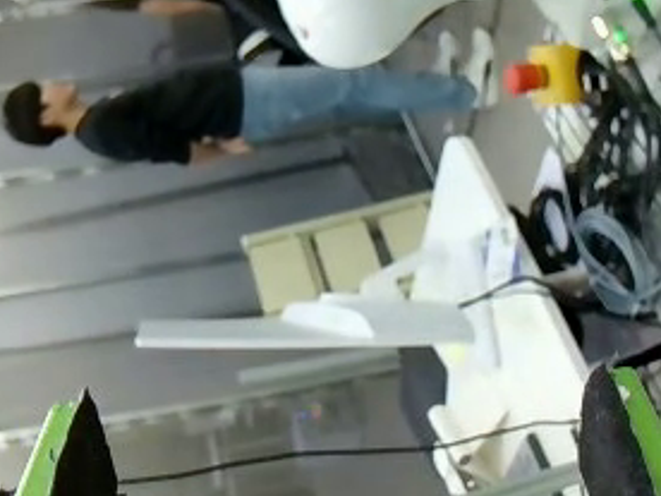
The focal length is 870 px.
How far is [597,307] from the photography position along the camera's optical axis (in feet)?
3.452

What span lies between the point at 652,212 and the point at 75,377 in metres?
2.601

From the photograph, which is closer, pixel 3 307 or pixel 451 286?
pixel 451 286

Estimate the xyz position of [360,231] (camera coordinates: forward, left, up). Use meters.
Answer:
(3.106, -0.106, 0.058)

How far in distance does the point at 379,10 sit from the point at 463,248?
50.1cm

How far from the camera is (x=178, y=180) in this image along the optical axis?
382.6 cm

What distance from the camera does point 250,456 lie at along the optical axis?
118.41 inches

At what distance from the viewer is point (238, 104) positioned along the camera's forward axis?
2557 mm

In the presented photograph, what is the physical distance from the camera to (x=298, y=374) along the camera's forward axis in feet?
10.482

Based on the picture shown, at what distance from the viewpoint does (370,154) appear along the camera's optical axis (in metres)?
3.972

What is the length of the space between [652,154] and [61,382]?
2653 mm

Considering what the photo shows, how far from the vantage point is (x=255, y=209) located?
12.442 ft

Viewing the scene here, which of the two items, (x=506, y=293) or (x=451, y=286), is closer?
(x=506, y=293)

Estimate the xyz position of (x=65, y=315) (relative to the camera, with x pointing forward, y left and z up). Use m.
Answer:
(3.281, 1.017, -0.267)

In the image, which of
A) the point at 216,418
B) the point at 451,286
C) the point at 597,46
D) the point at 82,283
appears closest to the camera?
the point at 597,46

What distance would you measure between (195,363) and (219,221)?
28.33 inches

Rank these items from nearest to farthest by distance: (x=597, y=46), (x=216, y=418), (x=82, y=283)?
(x=597, y=46), (x=216, y=418), (x=82, y=283)

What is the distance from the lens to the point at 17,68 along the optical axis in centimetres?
398.7

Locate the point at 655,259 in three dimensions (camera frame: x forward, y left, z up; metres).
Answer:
(0.927, -0.358, -0.017)

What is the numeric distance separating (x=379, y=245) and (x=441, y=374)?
1647mm

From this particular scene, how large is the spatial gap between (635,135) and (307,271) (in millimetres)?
2008

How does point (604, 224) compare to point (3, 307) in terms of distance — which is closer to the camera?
point (604, 224)

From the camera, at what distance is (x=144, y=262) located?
11.514 ft
